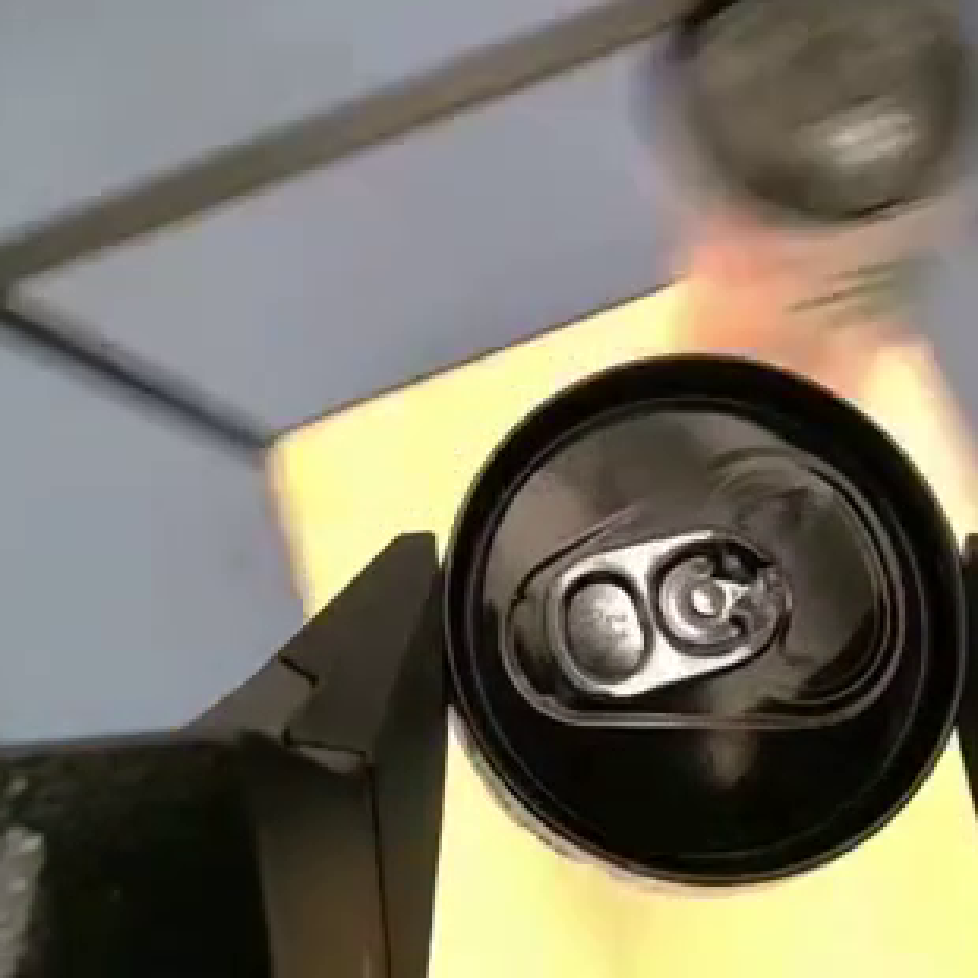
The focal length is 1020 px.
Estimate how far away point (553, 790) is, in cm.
11.4
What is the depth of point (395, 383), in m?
0.39
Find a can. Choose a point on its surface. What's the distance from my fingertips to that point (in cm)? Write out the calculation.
Where the fingertips would meet: pixel (718, 587), depth: about 10.9 cm
Can: pixel (708, 582), depth: about 11.8 cm
Forward = object depth - fingertip depth = 11.8 - 10.9 = 0.9 cm
Right of the fingertips: about 0.0 cm
Down from the fingertips: about 0.1 cm
Distance = sqrt(forward^2 + right^2 + down^2) = sqrt(0.9^2 + 0.0^2 + 0.1^2) = 0.9 cm
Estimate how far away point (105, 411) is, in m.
0.39
